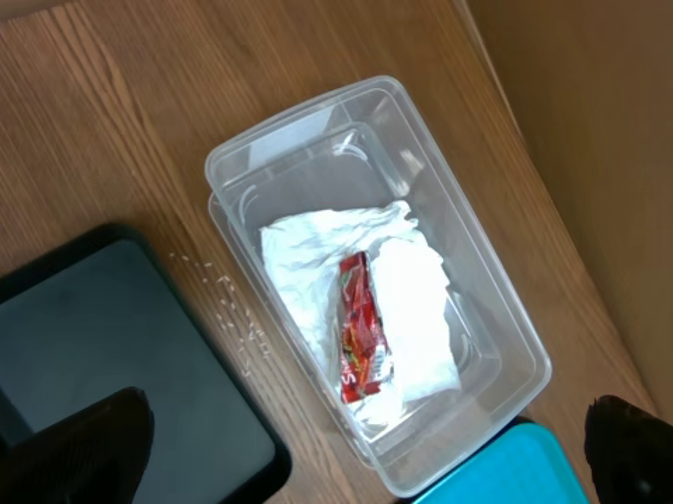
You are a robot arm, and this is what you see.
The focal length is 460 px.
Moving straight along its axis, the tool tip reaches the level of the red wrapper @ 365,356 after 25.8 centimeters.
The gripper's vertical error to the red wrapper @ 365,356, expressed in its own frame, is 19.2 centimeters down.
